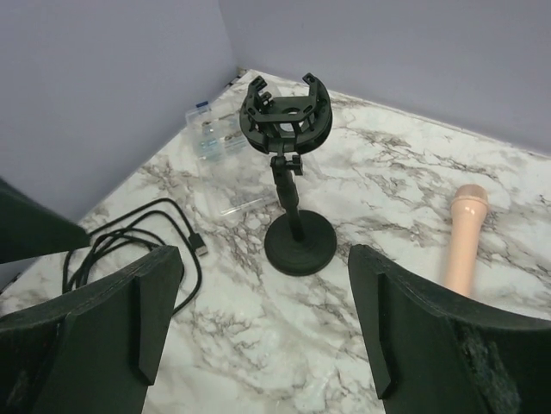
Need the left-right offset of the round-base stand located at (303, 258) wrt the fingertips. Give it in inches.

1.7 in right

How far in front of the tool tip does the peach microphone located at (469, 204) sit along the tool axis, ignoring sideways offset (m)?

0.218 m

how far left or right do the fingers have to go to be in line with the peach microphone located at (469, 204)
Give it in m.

0.271 m right

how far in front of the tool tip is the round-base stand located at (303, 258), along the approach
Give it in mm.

179 mm

